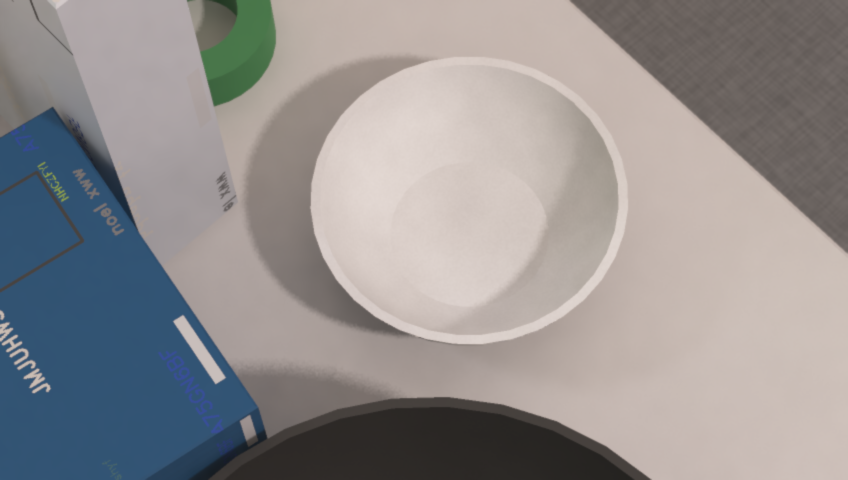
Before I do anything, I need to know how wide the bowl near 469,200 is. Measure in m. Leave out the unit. 0.101
